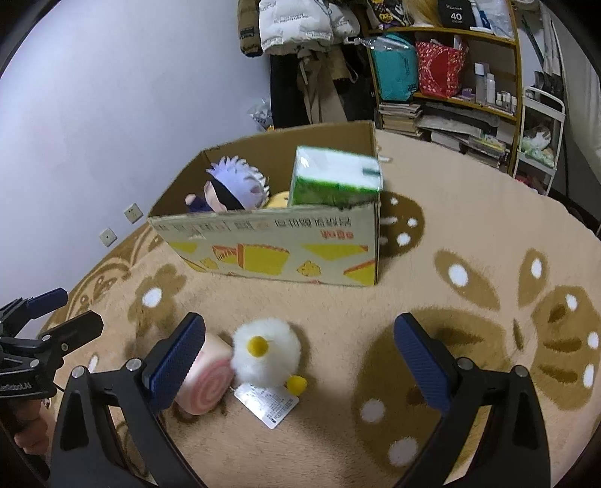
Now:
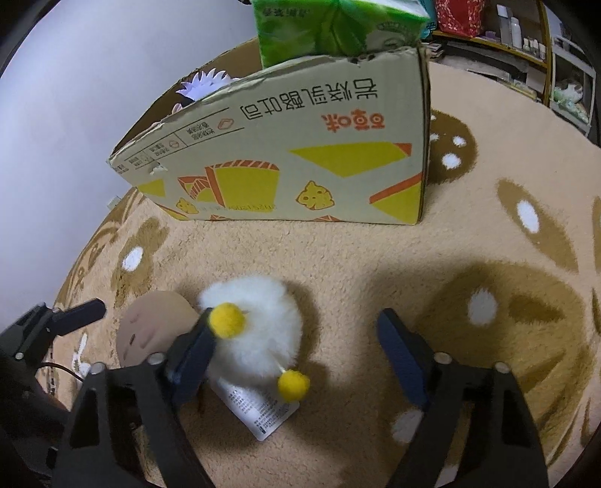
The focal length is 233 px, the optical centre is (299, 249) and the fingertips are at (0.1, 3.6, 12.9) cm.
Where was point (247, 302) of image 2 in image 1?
[268, 335]
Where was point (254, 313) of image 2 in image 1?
[273, 342]
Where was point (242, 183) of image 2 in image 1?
[262, 257]
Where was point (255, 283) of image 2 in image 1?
[271, 324]
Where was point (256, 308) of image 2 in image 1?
[274, 339]
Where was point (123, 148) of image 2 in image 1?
[173, 217]
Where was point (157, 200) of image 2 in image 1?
[183, 254]
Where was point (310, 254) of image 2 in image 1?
[304, 304]
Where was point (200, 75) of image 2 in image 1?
[225, 160]
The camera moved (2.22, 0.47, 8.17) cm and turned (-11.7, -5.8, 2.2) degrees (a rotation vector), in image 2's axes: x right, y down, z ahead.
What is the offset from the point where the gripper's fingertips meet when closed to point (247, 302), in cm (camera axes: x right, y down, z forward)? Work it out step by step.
In image 1: (268, 335)
Lens distortion: small
Corrected for the turn = (268, 335) rotated by (11.7, 5.8, -2.2) degrees = (295, 284)
Parallax in x = 295 - 247 = 48 px
Pixels from centre = 295 - 299 = -4 px
Depth = (focal length × move right - pixels from centre × move ahead) / parallax = (233 × 2.22 - (-4) × 8.17) / 48 = (517.26 - (-32.68)) / 48 = 549.94 / 48 = 11.5 cm
Right of the camera ≈ -2.7 cm
Down from the camera ≈ 2.7 cm
Offset = (right, down, depth) - fingertips = (-2.7, 2.7, 11.5) - (0.1, 3.6, 12.9) = (-2.8, -0.9, -1.4) cm
Would closing now pinch that exact spot? maybe
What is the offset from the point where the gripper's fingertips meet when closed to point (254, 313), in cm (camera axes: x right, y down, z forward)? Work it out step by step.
In image 1: (273, 342)
Lens distortion: small
Corrected for the turn = (273, 342) rotated by (11.7, 5.8, -2.2) degrees = (300, 290)
Parallax in x = 300 - 254 = 46 px
Pixels from centre = 300 - 299 = 1 px
Depth = (focal length × move right - pixels from centre × move ahead) / parallax = (233 × 2.22 - 1 × 8.17) / 46 = (517.26 - 8.17) / 46 = 509.09 / 46 = 11.1 cm
Right of the camera ≈ -2.3 cm
Down from the camera ≈ 3.2 cm
Offset = (right, down, depth) - fingertips = (-2.3, 3.2, 11.1) - (0.1, 3.6, 12.9) = (-2.4, -0.4, -1.8) cm
Would closing now pinch that exact spot? maybe
